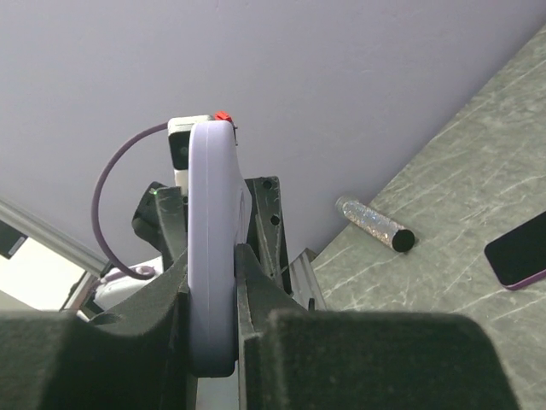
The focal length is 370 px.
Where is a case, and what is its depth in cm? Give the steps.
Pixel: (212, 222)
Opposite edges: (216, 121), (216, 377)
Span in the image = 377 - 121 = 256 px
Actual span: about 7.1 cm
Depth = focal length * actual span / span in the image = 370 * 7.1 / 256 = 10.3 cm
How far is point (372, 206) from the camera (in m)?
0.72
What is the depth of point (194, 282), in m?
0.10
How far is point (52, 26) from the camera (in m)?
0.65
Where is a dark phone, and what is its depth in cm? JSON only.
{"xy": [545, 239], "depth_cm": 39.2}
